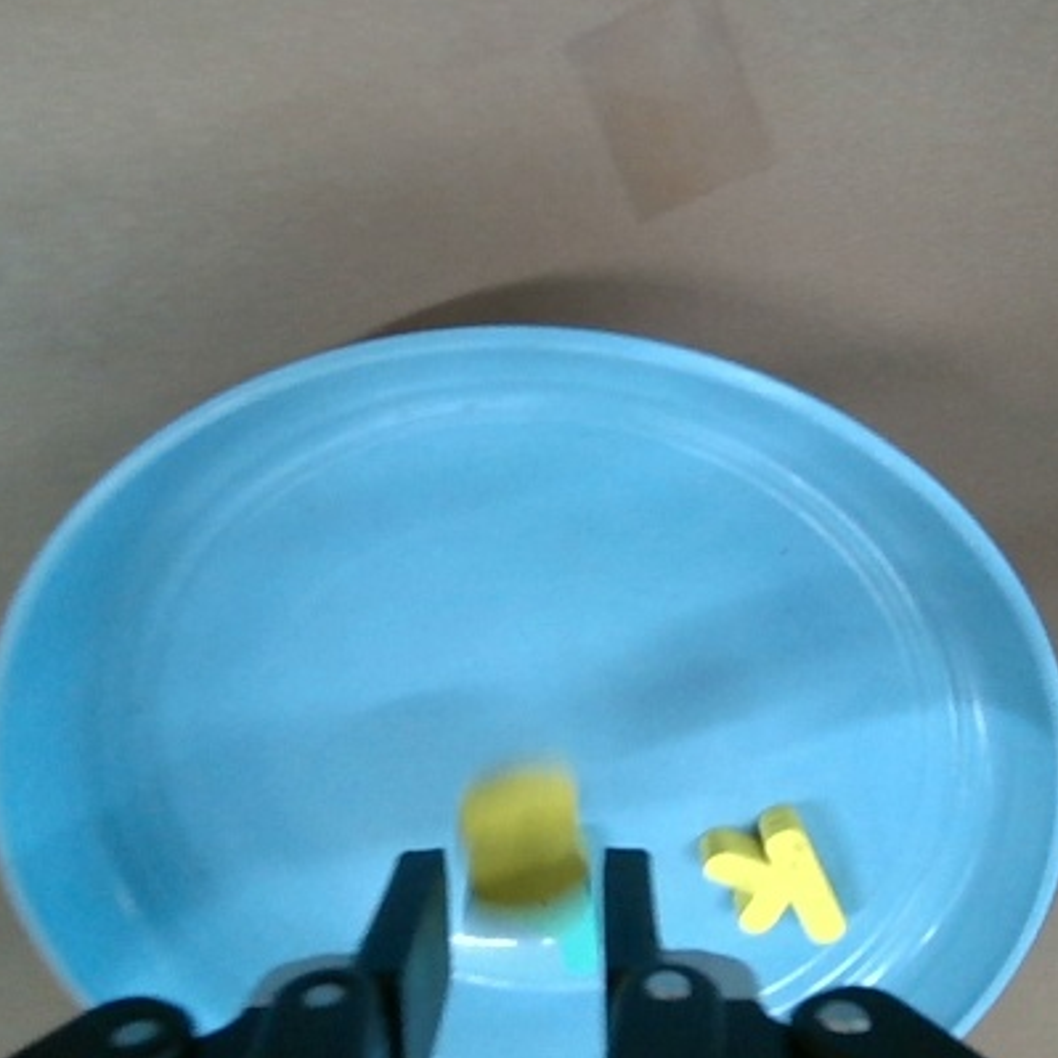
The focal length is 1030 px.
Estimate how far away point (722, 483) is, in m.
0.177
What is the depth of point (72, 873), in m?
0.198
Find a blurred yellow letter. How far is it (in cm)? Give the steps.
Location: (523, 833)
Endpoints: (511, 769), (536, 918)
Apparent span = √((536 − 511)² + (918 − 769)²) = 151 px
True span ≈ 2.0 cm
Depth = focal length × true span / apparent span = 1030 × 2.0 / 151 = 13.6 cm
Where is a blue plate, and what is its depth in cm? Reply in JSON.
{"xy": [396, 560], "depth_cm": 18.6}
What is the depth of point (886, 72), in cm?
15.8
